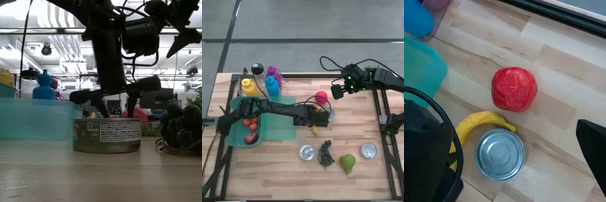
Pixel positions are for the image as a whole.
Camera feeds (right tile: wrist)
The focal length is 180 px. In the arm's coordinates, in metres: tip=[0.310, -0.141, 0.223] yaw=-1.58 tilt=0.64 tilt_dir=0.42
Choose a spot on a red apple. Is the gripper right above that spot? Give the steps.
Red apple: pixel (515, 89)
Where the gripper would land: (545, 138)
Gap right in the image ≈ -0.037 m
Gap up in the image ≈ 0.071 m
Image right, in the arm's axes = (cos(yaw), sin(yaw)) = (cos(-1.58), sin(-1.58)) = (-0.009, -1.000)
Image up, in the arm's axes = (-sin(yaw), cos(yaw)) = (1.000, -0.009)
Move = gap right · image right + gap up · image up = -0.037 · (-0.009, -1.000) + 0.071 · (1.000, -0.009) = (0.071, 0.036) m
Target = tip + move = (0.310, -0.141) + (0.071, 0.036) = (0.381, -0.105) m
Distance to move = √(0.071² + 0.036²) = 0.080 m
Lined up (within 0.02 m)? 0.080 ≥ 0.02, so no
